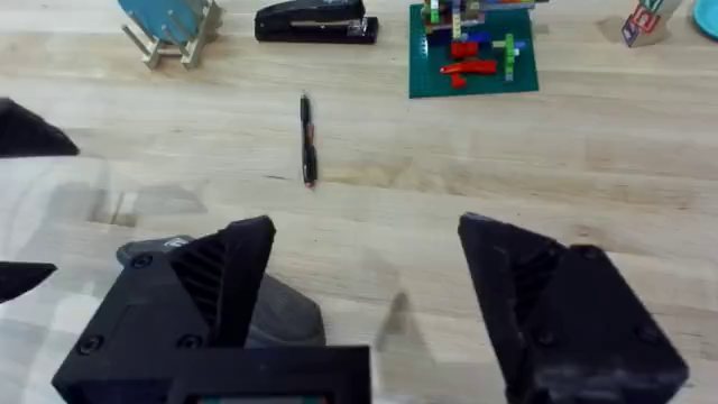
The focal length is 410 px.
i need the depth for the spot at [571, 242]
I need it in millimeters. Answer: Around 436 mm
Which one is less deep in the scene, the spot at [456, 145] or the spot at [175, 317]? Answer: The spot at [175, 317]
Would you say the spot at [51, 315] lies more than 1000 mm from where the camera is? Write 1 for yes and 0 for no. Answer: 0
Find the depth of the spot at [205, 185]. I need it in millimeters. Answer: Around 540 mm
